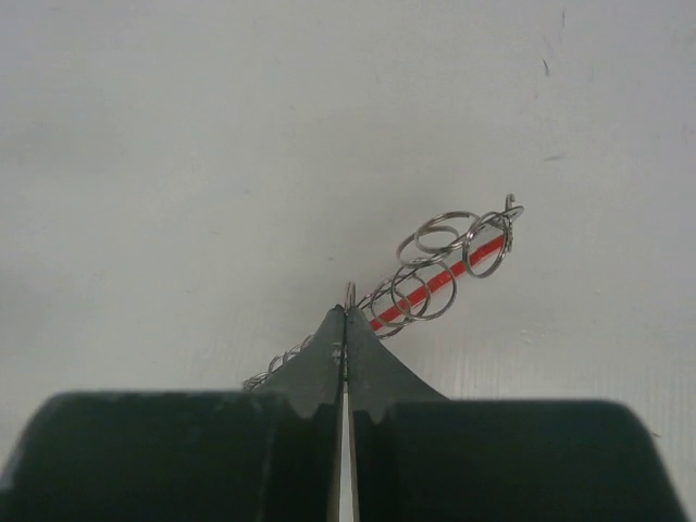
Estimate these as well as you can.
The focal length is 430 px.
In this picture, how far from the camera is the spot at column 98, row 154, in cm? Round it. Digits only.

32

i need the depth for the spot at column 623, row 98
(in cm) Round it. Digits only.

28

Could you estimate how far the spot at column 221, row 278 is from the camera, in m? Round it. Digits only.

0.29

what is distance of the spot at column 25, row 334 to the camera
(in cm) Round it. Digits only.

29

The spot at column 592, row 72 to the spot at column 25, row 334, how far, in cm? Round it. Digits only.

43

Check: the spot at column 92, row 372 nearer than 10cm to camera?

No.

